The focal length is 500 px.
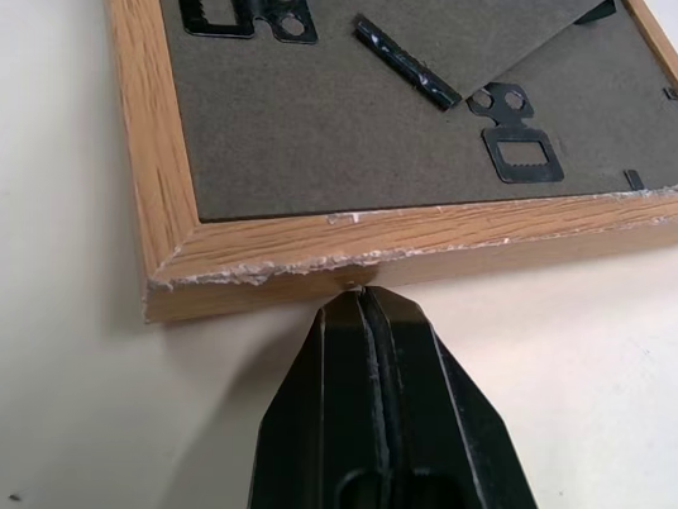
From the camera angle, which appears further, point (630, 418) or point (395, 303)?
point (630, 418)

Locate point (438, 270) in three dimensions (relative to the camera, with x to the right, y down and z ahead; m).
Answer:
(0.021, 0.003, 0.107)

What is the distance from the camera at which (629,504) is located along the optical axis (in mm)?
114

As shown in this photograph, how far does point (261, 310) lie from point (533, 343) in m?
0.072

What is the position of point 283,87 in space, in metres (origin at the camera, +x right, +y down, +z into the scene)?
(-0.011, -0.033, 0.100)

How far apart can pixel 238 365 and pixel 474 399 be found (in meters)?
0.050

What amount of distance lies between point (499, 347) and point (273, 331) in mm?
58

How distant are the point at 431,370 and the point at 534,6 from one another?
0.408ft

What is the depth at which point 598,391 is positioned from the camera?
12.7cm

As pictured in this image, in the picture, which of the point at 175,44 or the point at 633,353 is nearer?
the point at 175,44

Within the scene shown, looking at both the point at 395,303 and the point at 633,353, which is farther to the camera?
the point at 633,353

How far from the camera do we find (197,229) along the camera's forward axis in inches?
3.05

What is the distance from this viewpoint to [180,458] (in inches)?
3.46

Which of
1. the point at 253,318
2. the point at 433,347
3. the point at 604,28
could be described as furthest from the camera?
the point at 604,28

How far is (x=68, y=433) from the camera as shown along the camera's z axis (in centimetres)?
8.5

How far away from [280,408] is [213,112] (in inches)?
2.15

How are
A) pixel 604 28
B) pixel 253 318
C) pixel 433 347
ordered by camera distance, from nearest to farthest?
pixel 433 347 < pixel 253 318 < pixel 604 28

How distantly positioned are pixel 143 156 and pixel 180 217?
1.3 centimetres

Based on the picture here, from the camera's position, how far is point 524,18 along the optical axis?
0.140 meters

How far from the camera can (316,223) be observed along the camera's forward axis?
0.086 m

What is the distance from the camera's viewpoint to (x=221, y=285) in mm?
77

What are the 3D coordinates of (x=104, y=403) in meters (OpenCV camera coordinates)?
(-0.042, 0.027, 0.088)

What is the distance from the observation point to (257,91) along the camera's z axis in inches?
3.81
